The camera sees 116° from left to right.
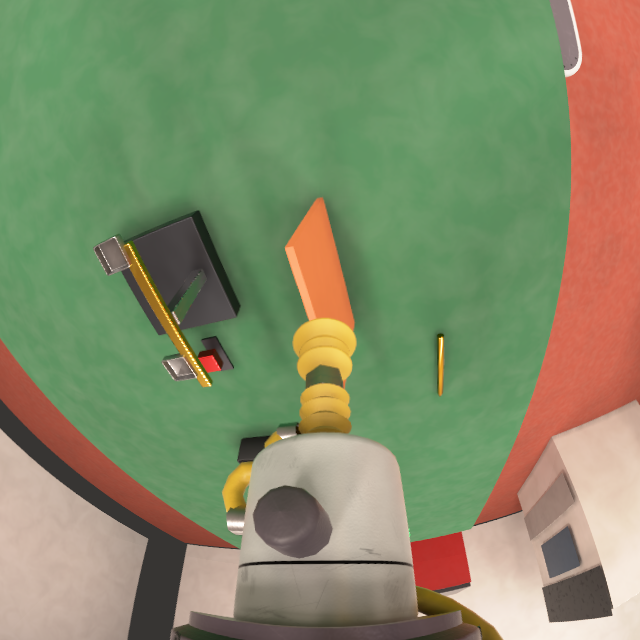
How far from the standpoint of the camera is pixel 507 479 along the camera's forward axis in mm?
2574

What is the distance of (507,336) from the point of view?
0.411 meters

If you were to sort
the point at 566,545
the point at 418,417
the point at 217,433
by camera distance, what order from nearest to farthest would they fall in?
the point at 418,417, the point at 217,433, the point at 566,545

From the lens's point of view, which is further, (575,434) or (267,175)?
(575,434)

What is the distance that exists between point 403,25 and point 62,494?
224.56 inches

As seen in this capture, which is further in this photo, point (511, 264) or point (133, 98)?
point (511, 264)

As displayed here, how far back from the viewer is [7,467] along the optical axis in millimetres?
2380

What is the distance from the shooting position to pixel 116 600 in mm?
3039

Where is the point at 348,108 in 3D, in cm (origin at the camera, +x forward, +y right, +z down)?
(25.2, 2.7, -19.9)

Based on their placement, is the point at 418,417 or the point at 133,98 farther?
the point at 418,417

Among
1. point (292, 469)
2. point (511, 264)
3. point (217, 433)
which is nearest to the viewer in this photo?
point (292, 469)

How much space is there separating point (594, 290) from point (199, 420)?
1915 millimetres

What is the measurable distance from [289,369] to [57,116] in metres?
0.463

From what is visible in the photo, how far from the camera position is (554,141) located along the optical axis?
248mm

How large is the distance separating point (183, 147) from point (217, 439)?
0.506 metres

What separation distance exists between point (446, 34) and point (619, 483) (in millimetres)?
3112

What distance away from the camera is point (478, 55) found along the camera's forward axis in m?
0.207

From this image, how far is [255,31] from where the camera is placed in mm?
203

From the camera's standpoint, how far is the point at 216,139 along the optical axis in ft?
0.877

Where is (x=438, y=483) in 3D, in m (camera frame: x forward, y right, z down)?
(0.692, 0.300, 0.414)

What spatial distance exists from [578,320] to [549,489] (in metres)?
1.787

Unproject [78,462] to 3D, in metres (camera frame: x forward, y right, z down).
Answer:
(2.576, -2.706, 1.597)

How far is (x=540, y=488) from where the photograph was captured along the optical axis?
2.296 metres
